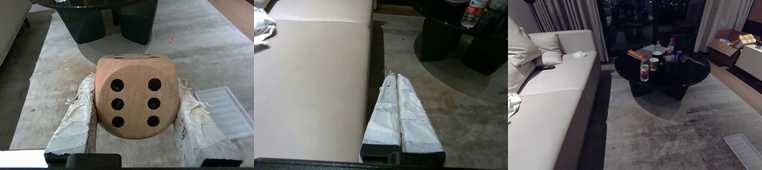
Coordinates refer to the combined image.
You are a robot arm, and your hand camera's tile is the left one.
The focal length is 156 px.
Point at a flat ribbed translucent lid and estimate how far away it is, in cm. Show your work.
Location: (228, 111)
Edge pixels: (209, 89), (245, 136)
Span in pixels = √((245 − 209)² + (136 − 89)²) = 59 px
Physical span ≈ 27.3 cm
Depth = focal length × physical span ÷ span in pixels = 156 × 27.3 ÷ 59 = 72.2 cm
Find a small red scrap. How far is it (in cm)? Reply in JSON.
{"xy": [171, 40], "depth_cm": 114.6}
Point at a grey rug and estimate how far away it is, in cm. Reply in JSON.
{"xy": [207, 56], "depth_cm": 100.9}
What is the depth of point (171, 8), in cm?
144.2
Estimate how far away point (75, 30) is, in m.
1.122
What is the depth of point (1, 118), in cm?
87.5
